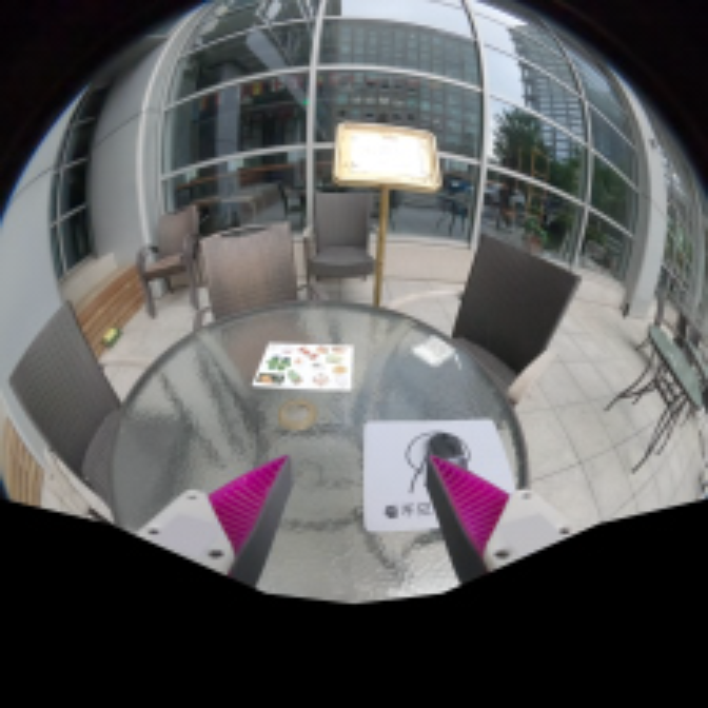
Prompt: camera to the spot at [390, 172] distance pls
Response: About 0.908 metres.

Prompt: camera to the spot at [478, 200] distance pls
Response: About 2.358 metres.

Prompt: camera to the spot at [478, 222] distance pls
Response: About 2.537 metres.

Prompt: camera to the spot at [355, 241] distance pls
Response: About 2.425 metres.

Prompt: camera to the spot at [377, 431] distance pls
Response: About 0.491 metres.

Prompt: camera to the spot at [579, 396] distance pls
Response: About 1.543 metres.

